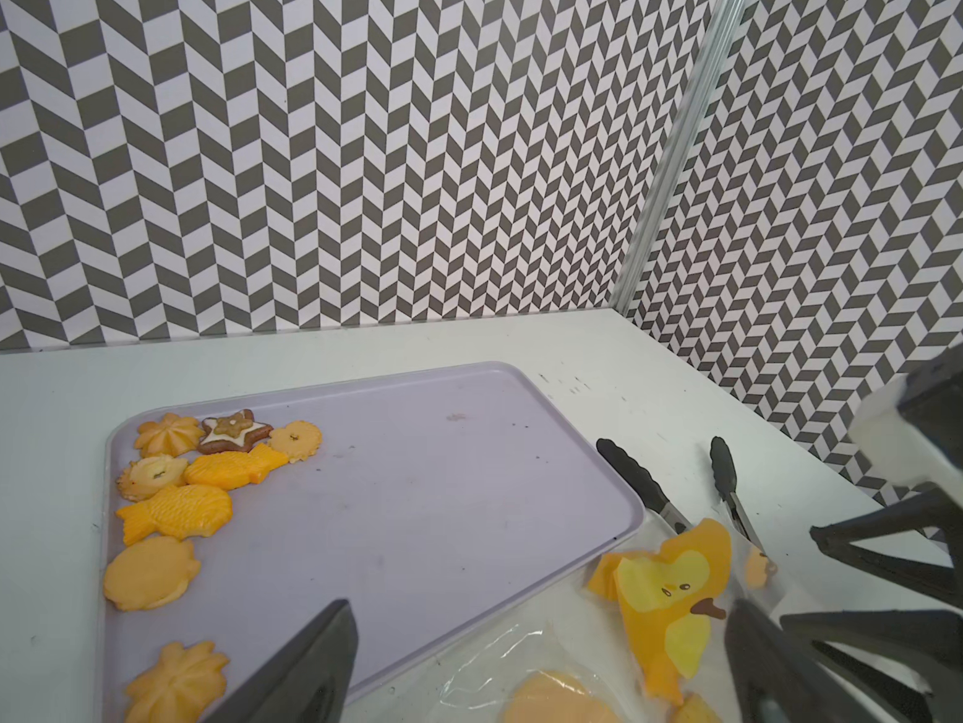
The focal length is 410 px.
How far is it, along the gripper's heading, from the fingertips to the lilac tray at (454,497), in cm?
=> 22.0 cm.
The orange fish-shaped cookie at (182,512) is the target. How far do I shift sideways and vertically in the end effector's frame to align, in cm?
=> Move 22.8 cm to the left and 11.8 cm down.
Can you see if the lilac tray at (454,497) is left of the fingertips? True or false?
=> true
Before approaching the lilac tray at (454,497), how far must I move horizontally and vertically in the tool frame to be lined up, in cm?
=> In the end effector's frame, pointing the fingers straight at the lilac tray at (454,497) calls for a shift of 5.4 cm to the left and 16.9 cm down.
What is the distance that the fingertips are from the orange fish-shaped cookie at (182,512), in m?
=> My estimate: 0.297 m.
